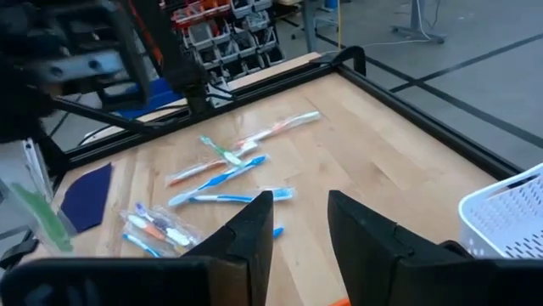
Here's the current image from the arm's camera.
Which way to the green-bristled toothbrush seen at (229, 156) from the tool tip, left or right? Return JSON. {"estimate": "left"}
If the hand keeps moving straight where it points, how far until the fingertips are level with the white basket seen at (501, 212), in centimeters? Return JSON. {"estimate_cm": 14.3}
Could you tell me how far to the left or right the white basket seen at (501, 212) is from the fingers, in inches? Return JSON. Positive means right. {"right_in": 8.8}
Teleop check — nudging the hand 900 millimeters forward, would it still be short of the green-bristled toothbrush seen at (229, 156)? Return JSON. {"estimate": false}
